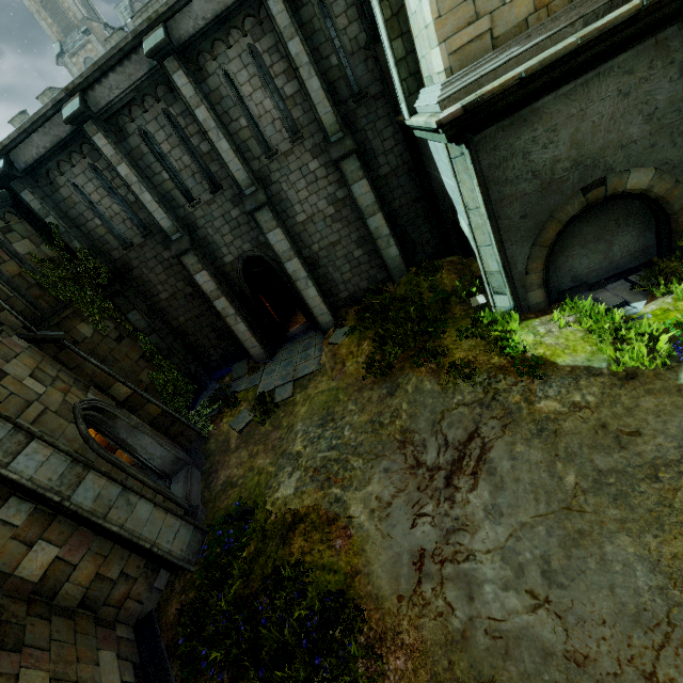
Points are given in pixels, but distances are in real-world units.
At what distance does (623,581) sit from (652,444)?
2.14 metres

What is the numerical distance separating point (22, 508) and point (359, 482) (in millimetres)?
6435

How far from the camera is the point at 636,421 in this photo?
567 centimetres

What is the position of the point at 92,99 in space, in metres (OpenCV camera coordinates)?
(-7.37, -7.15, 10.10)

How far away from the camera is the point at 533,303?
839cm

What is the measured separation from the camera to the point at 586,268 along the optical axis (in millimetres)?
8273

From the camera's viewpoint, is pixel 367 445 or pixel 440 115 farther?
pixel 367 445

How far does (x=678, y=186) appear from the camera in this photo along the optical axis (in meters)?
6.95

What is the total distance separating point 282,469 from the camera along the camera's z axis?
901 cm

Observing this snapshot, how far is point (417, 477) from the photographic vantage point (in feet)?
22.7

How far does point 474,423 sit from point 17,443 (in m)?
8.80

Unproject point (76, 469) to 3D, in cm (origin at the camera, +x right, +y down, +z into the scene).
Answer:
(-534, 257, 688)

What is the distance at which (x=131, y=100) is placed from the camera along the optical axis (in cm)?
1027

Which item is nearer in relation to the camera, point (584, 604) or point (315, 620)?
point (584, 604)

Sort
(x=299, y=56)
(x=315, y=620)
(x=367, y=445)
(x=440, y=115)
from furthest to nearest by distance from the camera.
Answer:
(x=299, y=56) → (x=367, y=445) → (x=440, y=115) → (x=315, y=620)

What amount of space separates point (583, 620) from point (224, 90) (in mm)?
14086

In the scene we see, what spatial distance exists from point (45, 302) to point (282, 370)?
801cm

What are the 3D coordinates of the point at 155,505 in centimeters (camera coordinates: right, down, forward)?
(-427, 376, 783)

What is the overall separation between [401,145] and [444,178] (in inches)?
112

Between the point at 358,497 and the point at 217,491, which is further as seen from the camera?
the point at 217,491

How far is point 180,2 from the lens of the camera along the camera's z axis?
891 centimetres

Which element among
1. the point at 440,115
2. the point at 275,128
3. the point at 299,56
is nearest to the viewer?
the point at 440,115

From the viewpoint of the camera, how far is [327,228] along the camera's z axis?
12250mm
